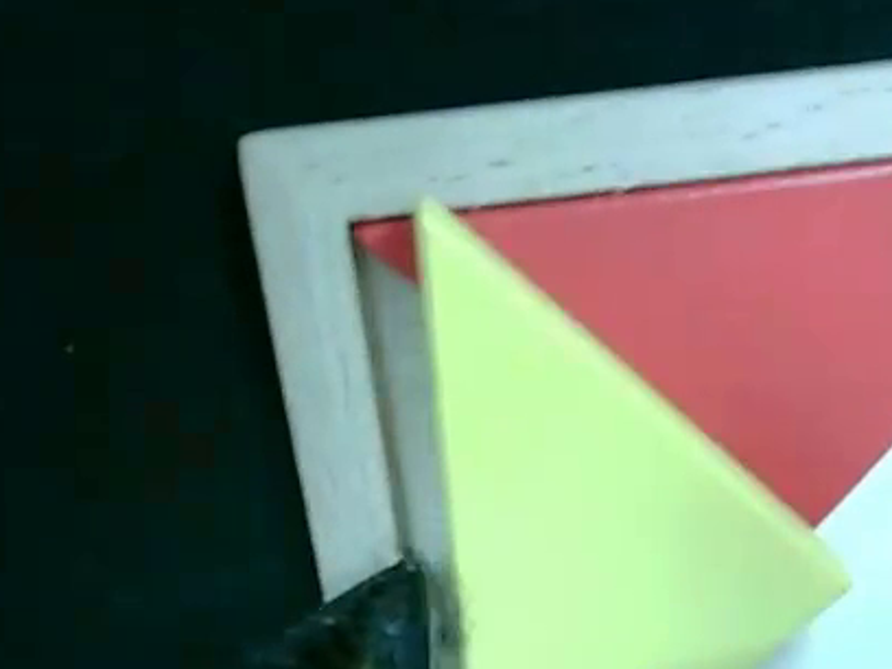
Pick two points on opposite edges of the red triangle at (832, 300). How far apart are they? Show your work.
Real size ≈ 4.5 cm
Edge pixels: (817, 170), (854, 487)
Apparent size = sqrt((854 - 817)^2 + (487 - 170)^2) = 319 px
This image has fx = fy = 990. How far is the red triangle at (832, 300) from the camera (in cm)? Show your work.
Distance = focal length * real size / apparent size = 990 * 4.5 / 319 = 14.0 cm
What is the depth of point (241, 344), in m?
0.125
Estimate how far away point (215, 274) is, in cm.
12.1
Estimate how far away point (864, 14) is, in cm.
12.0
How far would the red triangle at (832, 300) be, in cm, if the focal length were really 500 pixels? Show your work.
Distance = focal length * real size / apparent size = 500 * 4.5 / 319 = 7.1 cm
